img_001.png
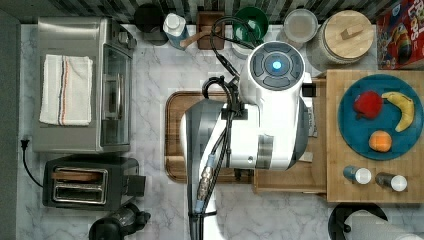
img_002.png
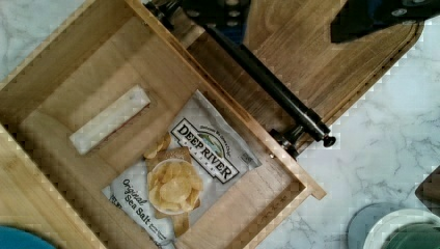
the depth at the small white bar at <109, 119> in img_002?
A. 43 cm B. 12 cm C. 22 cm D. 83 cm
A
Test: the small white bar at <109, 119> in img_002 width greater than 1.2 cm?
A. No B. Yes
B
